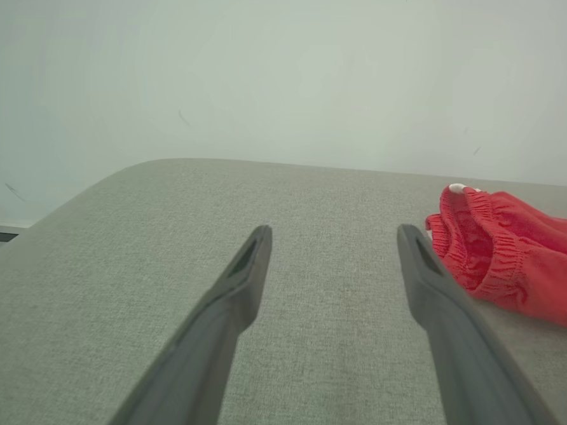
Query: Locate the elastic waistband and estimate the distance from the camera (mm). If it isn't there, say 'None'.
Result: (483, 238), 218 millimetres
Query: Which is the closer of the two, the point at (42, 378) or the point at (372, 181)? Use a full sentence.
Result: Looking at the point at (42, 378) and the point at (372, 181), what sits nearer the lens is the point at (42, 378).
